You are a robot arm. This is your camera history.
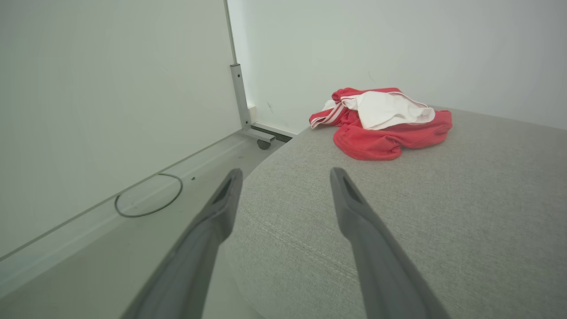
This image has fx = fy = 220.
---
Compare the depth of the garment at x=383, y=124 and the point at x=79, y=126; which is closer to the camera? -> I'd say the garment at x=383, y=124.
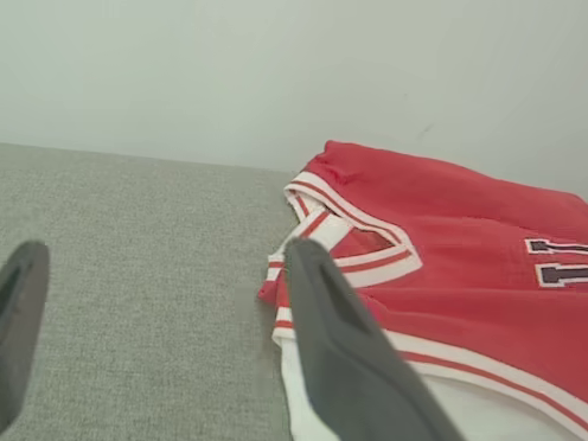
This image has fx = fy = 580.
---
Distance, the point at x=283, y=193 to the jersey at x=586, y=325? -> My estimate is 8.3 inches.
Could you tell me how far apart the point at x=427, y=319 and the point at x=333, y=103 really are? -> About 15.6 inches, straight-line.
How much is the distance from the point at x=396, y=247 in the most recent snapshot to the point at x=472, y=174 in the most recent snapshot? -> Approximately 3.6 inches.
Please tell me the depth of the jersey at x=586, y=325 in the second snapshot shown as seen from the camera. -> Approximately 11.0 inches.
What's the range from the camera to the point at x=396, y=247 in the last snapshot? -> 14.1 inches, roughly.
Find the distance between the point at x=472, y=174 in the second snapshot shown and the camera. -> Somewhere near 16.4 inches.
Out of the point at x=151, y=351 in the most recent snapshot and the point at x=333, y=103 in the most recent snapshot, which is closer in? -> Closer: the point at x=151, y=351 in the most recent snapshot
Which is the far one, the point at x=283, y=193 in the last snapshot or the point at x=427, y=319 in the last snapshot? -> The point at x=283, y=193 in the last snapshot is the farther one.
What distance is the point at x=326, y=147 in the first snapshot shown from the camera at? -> The depth is 14.7 inches.
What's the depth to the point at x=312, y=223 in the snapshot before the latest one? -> Its depth is about 10.2 inches.
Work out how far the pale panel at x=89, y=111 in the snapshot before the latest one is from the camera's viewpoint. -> Somewhere near 21.9 inches.
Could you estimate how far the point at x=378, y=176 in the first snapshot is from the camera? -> Estimated at 11.6 inches.
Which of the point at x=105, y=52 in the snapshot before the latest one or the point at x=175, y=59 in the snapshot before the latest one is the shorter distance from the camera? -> I'd say the point at x=105, y=52 in the snapshot before the latest one.
